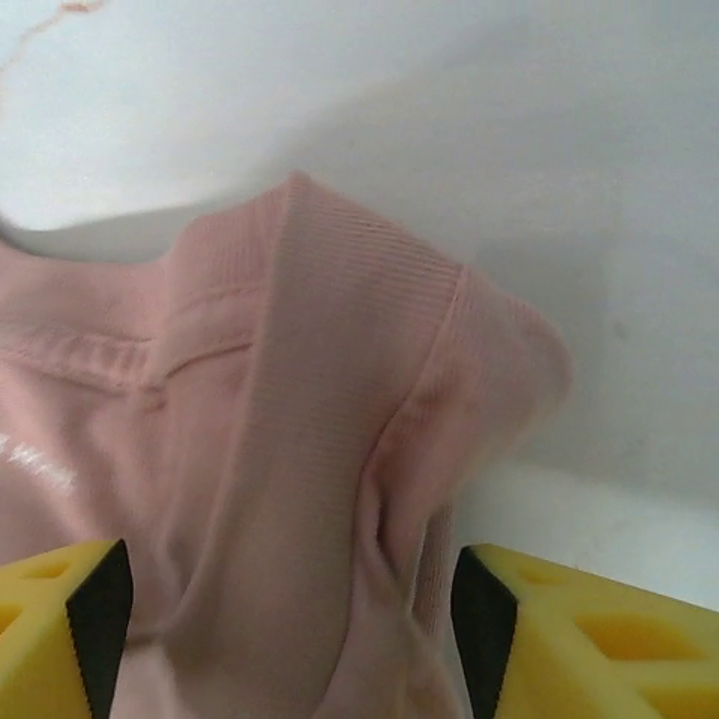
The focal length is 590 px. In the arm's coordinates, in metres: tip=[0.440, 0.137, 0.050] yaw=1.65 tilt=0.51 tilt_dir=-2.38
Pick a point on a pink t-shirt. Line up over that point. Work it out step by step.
Pink t-shirt: pixel (267, 404)
Where the gripper would land: (292, 571)
Error right in the image ≈ -0.002 m
Error up in the image ≈ 0.027 m
Image right, in the arm's axes = (cos(yaw), sin(yaw)) = (cos(1.65), sin(1.65)) = (-0.079, 0.997)
Image up, in the arm's axes = (-sin(yaw), cos(yaw)) = (-0.997, -0.079)
Move = error right × image right + error up × image up = -0.002 × (-0.079, 0.997) + 0.027 × (-0.997, -0.079) = (-0.027, -0.004) m
Target = tip + move = (0.440, 0.137) + (-0.027, -0.004) = (0.413, 0.133) m
Length of the move = √((-0.027)² + (-0.004)²) = 0.027 m
Lined up already (within 0.02 m)? 0.027 ≥ 0.02, so no
